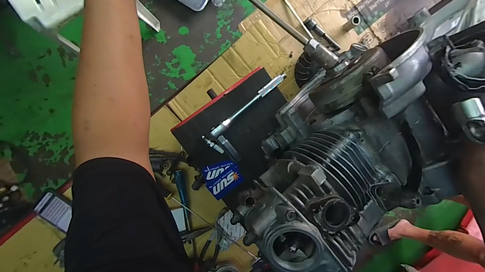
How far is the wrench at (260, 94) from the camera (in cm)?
40.3
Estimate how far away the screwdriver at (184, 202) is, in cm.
58.4
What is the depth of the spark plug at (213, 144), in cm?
41.2
